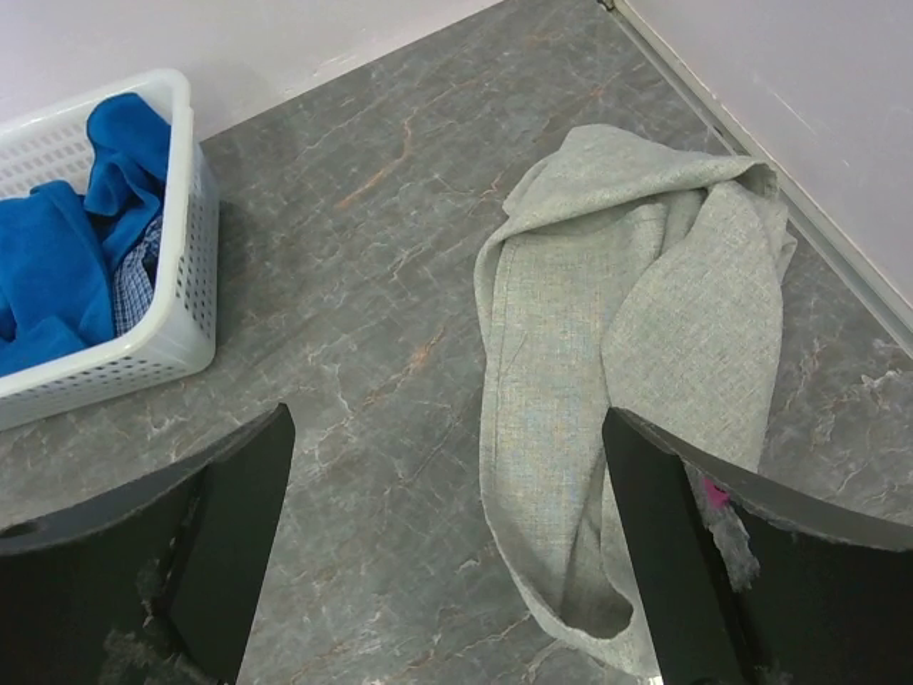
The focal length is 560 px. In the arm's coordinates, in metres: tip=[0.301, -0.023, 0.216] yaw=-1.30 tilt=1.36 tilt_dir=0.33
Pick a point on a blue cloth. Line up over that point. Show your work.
Blue cloth: pixel (64, 241)
Going straight down, the gripper lands at: (539, 538)
Error right in the image ≈ -0.335 m
Error up in the image ≈ 0.220 m
Image right, in the arm's axes = (cos(yaw), sin(yaw)) = (cos(-1.30), sin(-1.30)) = (0.267, -0.964)
Image up, in the arm's axes = (-sin(yaw), cos(yaw)) = (0.964, 0.267)
Move = error right × image right + error up × image up = -0.335 × (0.267, -0.964) + 0.220 × (0.964, 0.267) = (0.123, 0.382) m
Target = tip + move = (0.301, -0.023) + (0.123, 0.382) = (0.424, 0.359) m
Length of the move = √(0.123² + 0.382²) = 0.401 m
Already lined up (within 0.02 m)? 0.401 ≥ 0.02, so no
